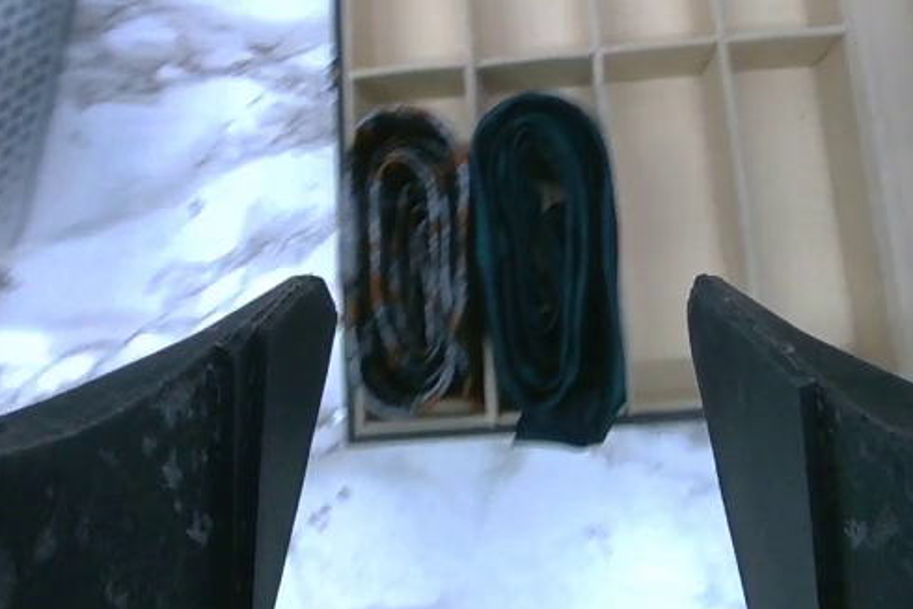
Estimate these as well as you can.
Please tell me how long the fabric seen at (548, 259) is.
Answer: 0.142 meters.
I'd like to know the width of the fabric seen at (548, 259).
Answer: 0.057 meters.
